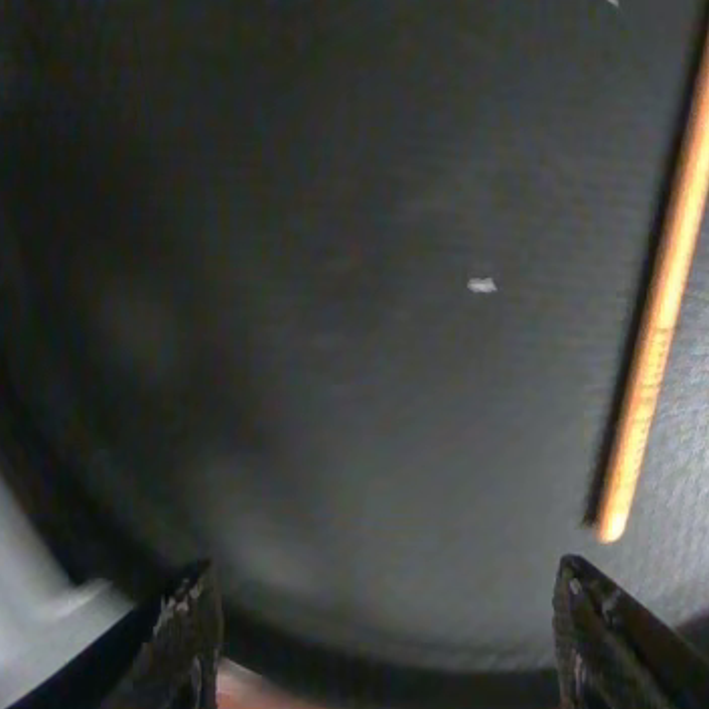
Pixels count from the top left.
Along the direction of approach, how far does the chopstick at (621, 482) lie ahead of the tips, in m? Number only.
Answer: 0.109
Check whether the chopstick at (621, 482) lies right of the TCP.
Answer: Yes.
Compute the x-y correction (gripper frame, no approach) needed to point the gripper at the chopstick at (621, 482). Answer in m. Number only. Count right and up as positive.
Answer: [0.078, -0.061]
